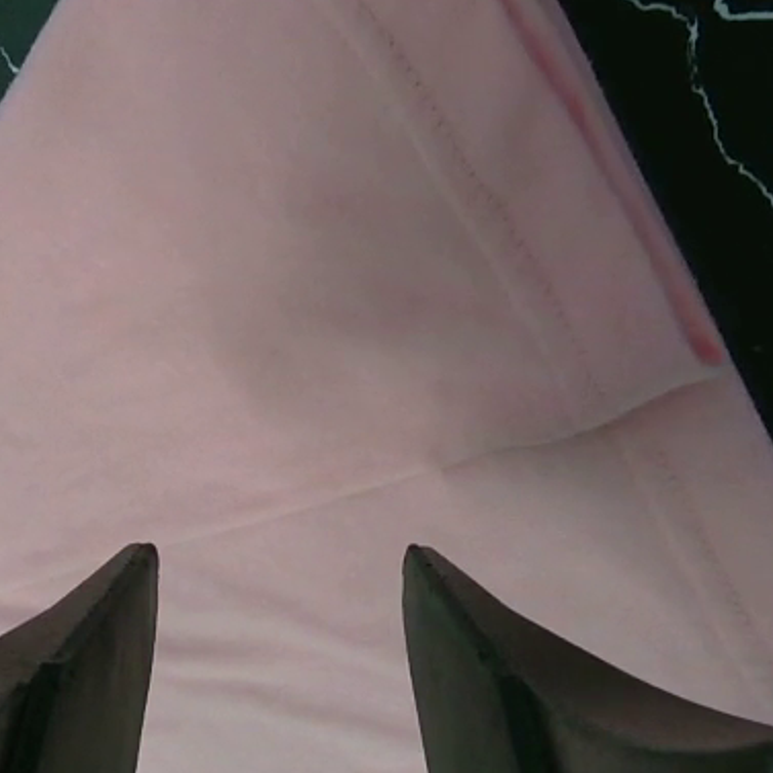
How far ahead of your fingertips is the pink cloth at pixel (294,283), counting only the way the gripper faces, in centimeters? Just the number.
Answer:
5.2
